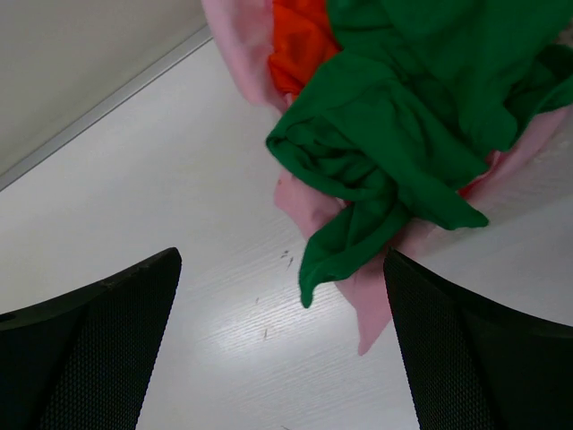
Input: Tell the distance of the fingers tips to the crumpled dark green t-shirt at (421,117). Report lengths in metres. Reply in plain English.
Output: Distance from the fingertips to the crumpled dark green t-shirt at (421,117): 0.163 meters.
